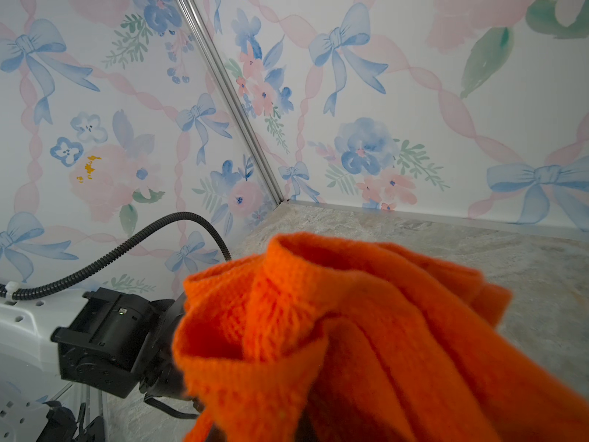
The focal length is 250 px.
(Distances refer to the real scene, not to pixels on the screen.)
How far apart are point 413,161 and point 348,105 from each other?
6.98 inches

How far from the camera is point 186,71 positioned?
2.278 ft

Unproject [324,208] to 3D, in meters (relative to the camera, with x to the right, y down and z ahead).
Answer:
(0.084, -0.036, 0.763)

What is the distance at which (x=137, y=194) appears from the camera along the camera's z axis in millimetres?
638

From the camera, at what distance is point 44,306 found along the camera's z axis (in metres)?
0.206

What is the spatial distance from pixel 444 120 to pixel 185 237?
699 millimetres

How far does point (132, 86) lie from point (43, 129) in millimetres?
225

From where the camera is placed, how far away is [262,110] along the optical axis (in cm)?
75.0

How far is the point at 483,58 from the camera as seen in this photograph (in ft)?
1.300

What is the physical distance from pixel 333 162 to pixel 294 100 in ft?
0.607

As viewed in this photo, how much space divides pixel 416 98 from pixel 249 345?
0.531 metres

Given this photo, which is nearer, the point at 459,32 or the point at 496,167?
the point at 459,32

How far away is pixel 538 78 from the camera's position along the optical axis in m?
0.377

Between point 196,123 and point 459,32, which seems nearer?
point 459,32

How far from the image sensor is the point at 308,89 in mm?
607

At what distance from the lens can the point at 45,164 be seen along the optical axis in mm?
499

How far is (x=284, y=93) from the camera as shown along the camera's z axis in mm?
659

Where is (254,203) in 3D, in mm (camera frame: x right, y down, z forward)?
(-154, -61, 909)

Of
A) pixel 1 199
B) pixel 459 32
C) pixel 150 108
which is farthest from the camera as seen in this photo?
pixel 150 108

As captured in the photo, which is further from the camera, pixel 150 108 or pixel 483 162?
pixel 150 108

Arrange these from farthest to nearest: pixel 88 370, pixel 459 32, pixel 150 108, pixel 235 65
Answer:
pixel 235 65
pixel 150 108
pixel 459 32
pixel 88 370

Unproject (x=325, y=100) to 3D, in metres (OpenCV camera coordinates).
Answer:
(0.069, -0.266, 0.599)

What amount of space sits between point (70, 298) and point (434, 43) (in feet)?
1.917
